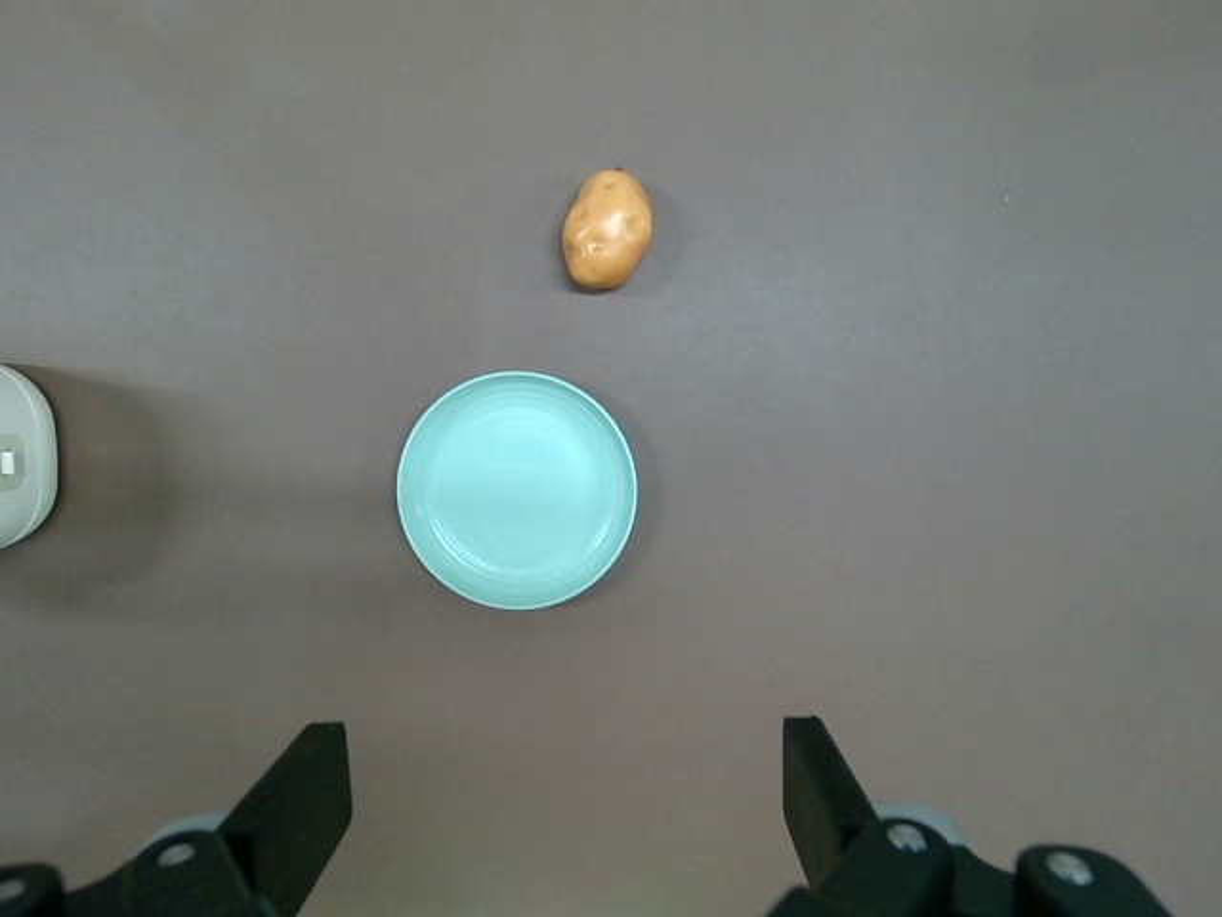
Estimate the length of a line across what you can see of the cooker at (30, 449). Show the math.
Real size ≈ 12.5 cm
Endpoints: (30, 381), (30, 533)
Size in the image = 533 - 381 = 152 px
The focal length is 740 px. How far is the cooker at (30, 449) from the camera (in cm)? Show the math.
Depth = focal length * real size / size in the image = 740 * 12.5 / 152 = 60.9 cm
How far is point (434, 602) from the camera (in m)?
0.640
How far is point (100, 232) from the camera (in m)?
0.607
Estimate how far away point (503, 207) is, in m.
0.608
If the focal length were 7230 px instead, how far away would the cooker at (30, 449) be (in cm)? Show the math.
Depth = focal length * real size / size in the image = 7230 * 12.5 / 152 = 594.6 cm
